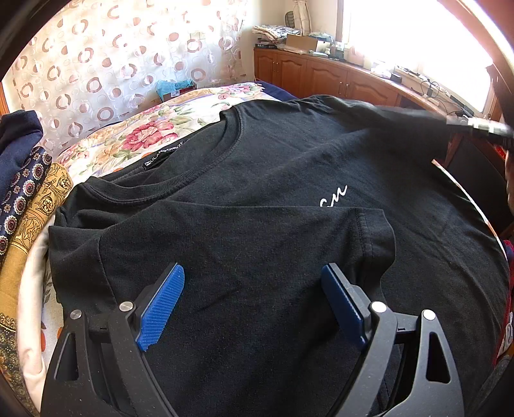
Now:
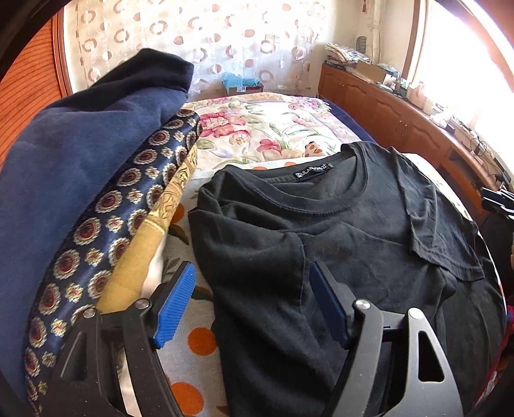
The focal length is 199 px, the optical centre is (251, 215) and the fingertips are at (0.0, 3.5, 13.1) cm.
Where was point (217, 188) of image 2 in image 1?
[69, 202]
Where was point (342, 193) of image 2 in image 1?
[195, 166]
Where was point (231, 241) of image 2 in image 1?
[62, 248]
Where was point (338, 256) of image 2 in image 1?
[152, 243]
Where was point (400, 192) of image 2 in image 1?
[292, 141]
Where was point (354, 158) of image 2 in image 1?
[223, 122]
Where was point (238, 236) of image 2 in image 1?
[65, 242]
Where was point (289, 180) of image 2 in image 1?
[136, 172]
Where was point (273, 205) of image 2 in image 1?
[111, 203]
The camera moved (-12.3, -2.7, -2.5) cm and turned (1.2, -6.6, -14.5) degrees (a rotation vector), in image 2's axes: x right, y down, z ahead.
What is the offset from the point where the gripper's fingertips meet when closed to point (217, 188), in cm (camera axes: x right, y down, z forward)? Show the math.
Same point in image 1: (69, 202)
Lens distortion: too large to triangulate
Depth by eye ≈ 17.5 cm
Right of the camera = (x - centre x) * depth / focal length = (217 - 251) * 17.5 / 199 = -3.0 cm
Down from the camera = (y - centre y) * depth / focal length = (188 - 215) * 17.5 / 199 = -2.4 cm
From the fingertips = (right, down, depth) - fingertips = (-3.0, -2.4, 17.5) - (0.0, 3.5, 13.1) = (-3.0, -5.9, 4.4) cm
Is that point where the fingertips would close? no
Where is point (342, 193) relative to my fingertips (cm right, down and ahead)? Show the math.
Same point in image 1: (195, 166)
Lens distortion: too large to triangulate
Depth by eye ≈ 20.6 cm
Right of the camera ≈ 10.2 cm
Down from the camera ≈ -2.4 cm
From the fingertips = (right, down, depth) - fingertips = (10.2, -2.4, 20.6) - (0.0, 3.5, 13.1) = (10.2, -5.9, 7.5) cm
Is that point where the fingertips would close? no
